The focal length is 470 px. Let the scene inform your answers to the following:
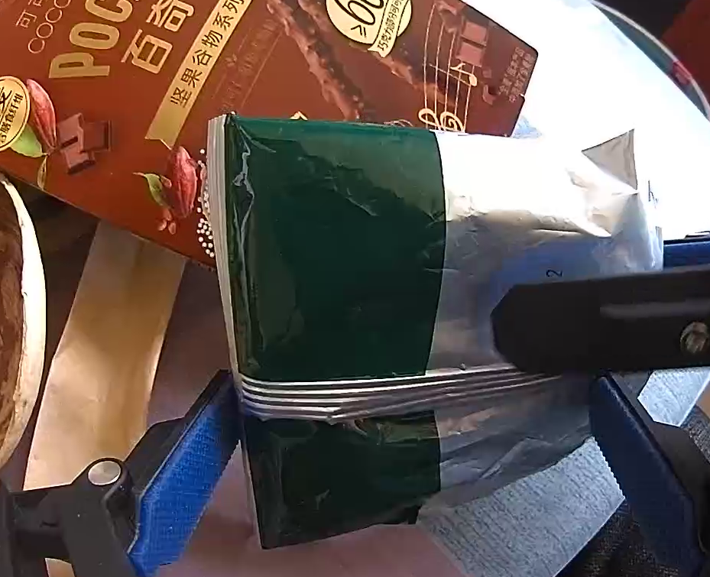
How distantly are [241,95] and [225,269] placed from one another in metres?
0.063

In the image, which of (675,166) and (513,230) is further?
(675,166)

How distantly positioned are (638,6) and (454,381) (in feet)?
2.718

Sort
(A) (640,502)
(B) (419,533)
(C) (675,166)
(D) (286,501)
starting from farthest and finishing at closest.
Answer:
(C) (675,166)
(B) (419,533)
(D) (286,501)
(A) (640,502)

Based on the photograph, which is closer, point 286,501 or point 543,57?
point 286,501

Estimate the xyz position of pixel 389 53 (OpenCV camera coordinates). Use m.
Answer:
(0.010, -0.076, 0.140)

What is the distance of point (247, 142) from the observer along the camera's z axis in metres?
0.077

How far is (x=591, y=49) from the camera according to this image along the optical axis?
24.7 cm

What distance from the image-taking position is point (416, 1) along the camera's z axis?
14.3 centimetres

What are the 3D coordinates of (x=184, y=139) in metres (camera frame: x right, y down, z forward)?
(-0.047, -0.039, 0.116)

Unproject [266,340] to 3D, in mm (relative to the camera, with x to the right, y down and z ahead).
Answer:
(-16, 10, 85)

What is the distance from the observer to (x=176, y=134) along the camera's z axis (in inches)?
4.52

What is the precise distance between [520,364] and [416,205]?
0.040m

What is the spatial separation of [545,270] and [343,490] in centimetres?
6.5

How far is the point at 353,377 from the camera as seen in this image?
0.297 feet

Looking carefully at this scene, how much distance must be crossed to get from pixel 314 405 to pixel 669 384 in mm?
151

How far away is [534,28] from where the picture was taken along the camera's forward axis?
242mm

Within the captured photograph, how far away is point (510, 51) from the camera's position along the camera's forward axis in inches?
6.27

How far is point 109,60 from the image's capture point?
104 millimetres

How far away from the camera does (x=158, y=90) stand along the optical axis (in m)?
0.112

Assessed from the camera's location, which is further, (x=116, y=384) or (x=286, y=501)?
(x=116, y=384)

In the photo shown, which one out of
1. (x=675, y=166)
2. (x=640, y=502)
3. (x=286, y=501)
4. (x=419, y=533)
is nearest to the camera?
(x=640, y=502)

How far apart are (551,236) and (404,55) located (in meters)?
0.089
